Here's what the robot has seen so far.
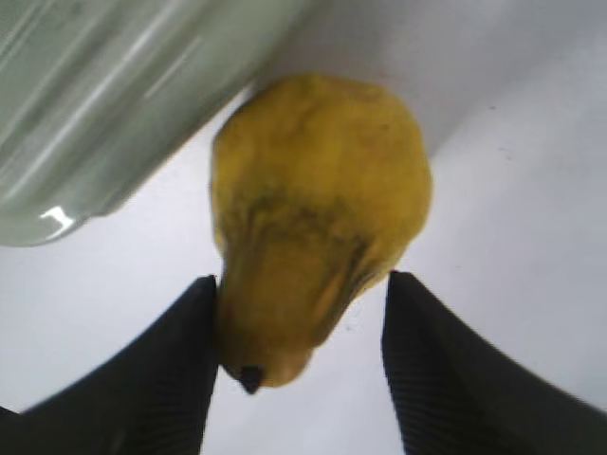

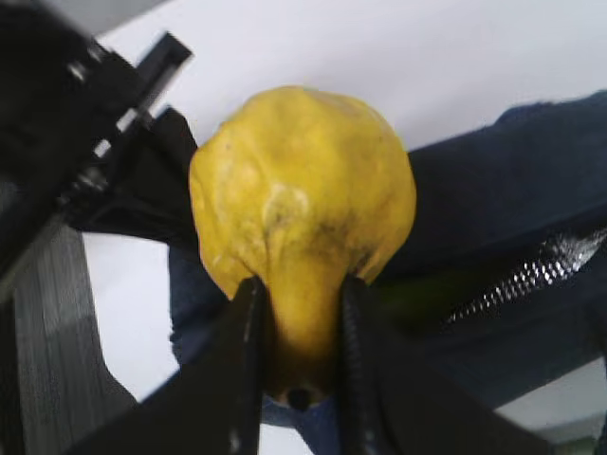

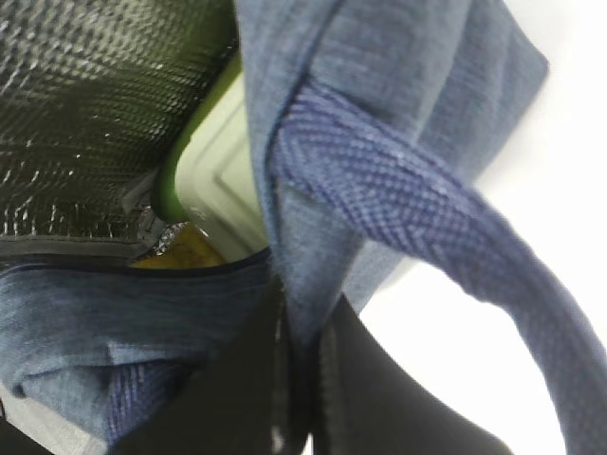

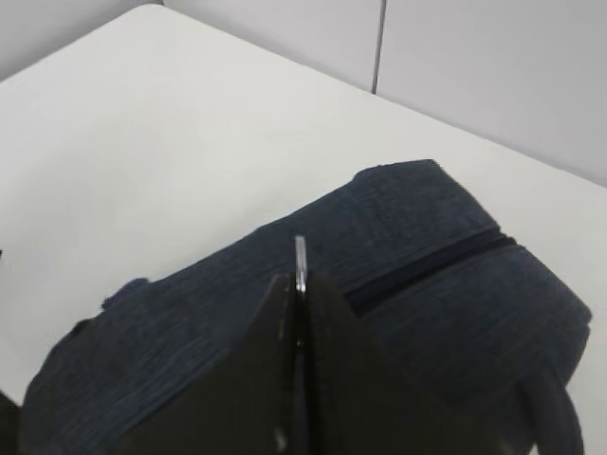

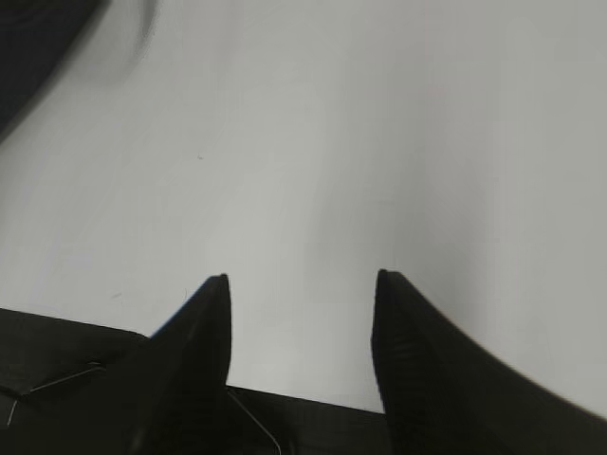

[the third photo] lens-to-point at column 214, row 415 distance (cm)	6.4
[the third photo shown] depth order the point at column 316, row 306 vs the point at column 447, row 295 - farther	point at column 447, row 295
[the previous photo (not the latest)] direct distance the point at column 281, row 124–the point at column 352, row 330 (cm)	48.7
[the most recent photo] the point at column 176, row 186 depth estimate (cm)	37.9
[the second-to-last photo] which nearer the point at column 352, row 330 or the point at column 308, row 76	point at column 352, row 330
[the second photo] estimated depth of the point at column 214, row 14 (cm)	61.8
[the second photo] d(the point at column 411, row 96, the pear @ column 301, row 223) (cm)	39.6
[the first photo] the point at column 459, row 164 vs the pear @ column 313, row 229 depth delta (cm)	6.5
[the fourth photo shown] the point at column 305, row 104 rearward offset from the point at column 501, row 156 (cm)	8.5
